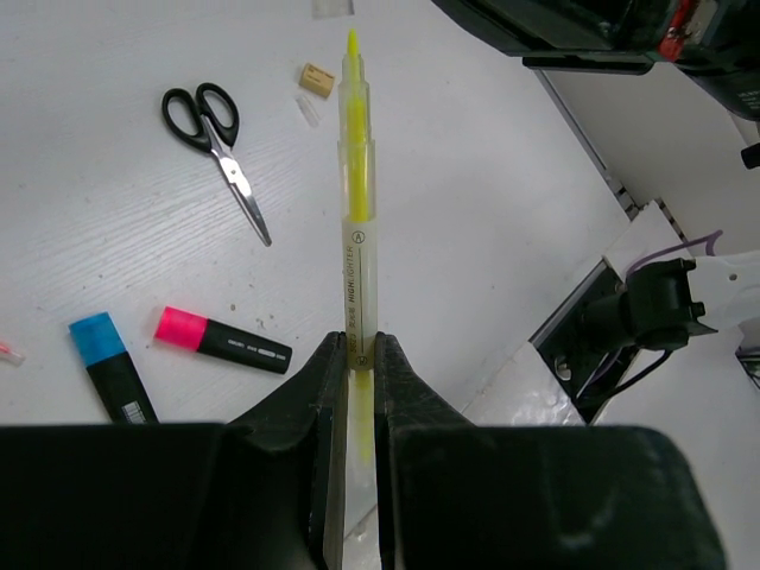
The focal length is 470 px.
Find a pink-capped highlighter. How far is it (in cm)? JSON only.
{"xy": [196, 333], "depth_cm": 34.9}
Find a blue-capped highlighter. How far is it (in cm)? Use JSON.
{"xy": [109, 365], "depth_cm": 31.8}
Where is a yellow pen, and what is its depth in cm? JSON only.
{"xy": [358, 145], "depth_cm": 11.6}
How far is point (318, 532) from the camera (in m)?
0.069
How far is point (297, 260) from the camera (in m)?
0.422
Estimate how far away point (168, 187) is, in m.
0.384
